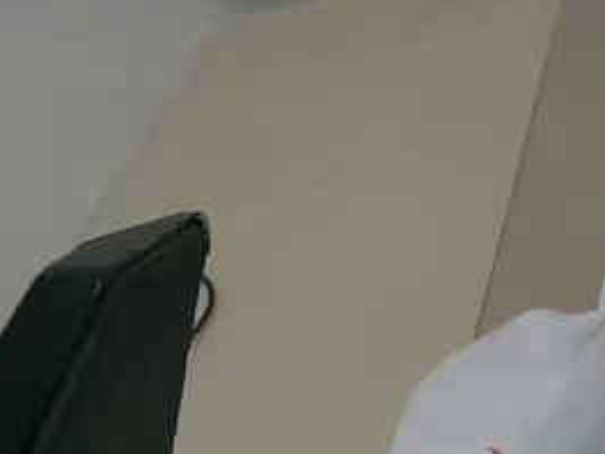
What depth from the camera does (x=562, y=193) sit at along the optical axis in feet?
1.732

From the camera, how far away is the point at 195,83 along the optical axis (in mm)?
909

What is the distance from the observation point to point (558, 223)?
51.2 centimetres

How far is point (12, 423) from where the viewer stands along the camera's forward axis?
0.220ft

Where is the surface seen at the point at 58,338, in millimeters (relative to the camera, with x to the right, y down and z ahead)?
(-19, 9, 73)

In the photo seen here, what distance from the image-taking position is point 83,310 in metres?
0.076

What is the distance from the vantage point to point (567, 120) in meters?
0.575

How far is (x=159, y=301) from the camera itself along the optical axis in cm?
9.0

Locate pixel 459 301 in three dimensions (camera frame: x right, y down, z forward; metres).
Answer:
(0.089, 0.042, 0.508)

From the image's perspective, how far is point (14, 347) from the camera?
0.073 metres

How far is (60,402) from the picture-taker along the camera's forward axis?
6.8 cm

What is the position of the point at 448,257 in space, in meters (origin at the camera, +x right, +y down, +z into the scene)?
(0.088, 0.018, 0.541)

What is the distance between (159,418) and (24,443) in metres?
0.025
